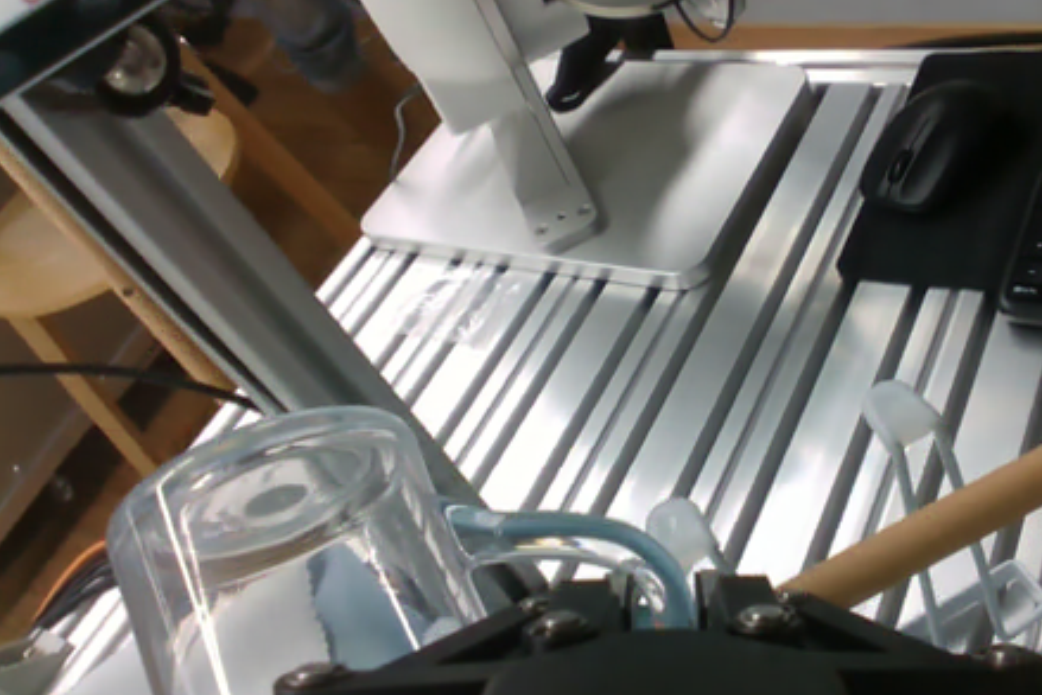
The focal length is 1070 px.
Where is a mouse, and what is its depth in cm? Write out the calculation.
Location: (936, 138)
Edges: (876, 205), (988, 86)
Apparent size = √((988 - 876)² + (205 - 86)²) = 163 px
True size ≈ 9.9 cm
Depth = focal length × true size / apparent size = 1070 × 9.9 / 163 = 65.0 cm
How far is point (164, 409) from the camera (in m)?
2.022
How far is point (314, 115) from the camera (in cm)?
268.7
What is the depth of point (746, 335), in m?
0.603
